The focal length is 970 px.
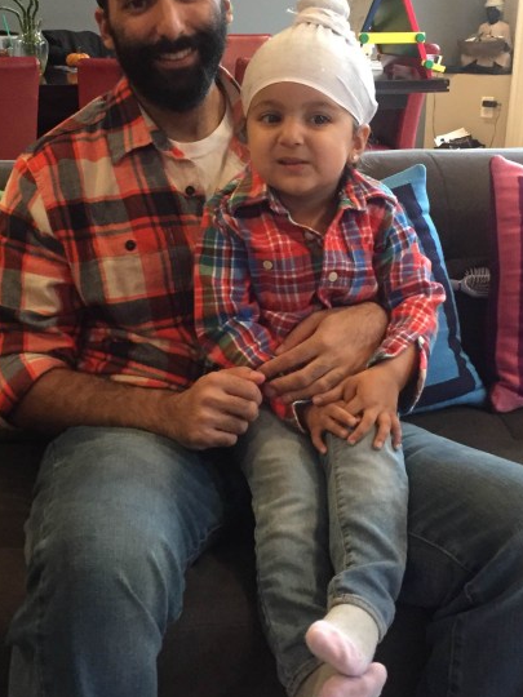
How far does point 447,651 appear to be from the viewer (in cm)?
113

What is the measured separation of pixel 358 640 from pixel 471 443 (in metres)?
0.64

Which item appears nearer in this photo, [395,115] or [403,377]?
[403,377]

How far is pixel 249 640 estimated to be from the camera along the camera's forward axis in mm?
1131

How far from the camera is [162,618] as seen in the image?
106 cm

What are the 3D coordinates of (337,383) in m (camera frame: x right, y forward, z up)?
(0.10, 1.32, -0.05)

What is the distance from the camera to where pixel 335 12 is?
4.65 ft

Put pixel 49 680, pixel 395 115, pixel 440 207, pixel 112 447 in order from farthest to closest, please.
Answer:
1. pixel 395 115
2. pixel 440 207
3. pixel 112 447
4. pixel 49 680

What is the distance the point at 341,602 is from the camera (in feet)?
3.47

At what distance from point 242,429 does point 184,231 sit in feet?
1.06

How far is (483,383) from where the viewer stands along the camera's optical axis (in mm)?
1756

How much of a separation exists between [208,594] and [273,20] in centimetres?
409

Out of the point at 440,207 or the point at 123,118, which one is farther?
the point at 440,207

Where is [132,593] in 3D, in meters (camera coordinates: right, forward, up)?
(-0.13, 1.01, -0.25)

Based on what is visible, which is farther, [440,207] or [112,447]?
[440,207]

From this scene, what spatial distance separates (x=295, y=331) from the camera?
136 cm

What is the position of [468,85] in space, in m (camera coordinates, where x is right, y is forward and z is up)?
(1.05, 4.90, 1.34)

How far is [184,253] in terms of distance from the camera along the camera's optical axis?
1389mm

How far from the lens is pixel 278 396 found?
4.28 ft

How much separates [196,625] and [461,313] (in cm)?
90

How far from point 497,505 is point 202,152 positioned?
0.67m

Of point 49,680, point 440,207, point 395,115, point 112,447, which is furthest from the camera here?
point 395,115

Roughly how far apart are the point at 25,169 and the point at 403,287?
1.89 ft
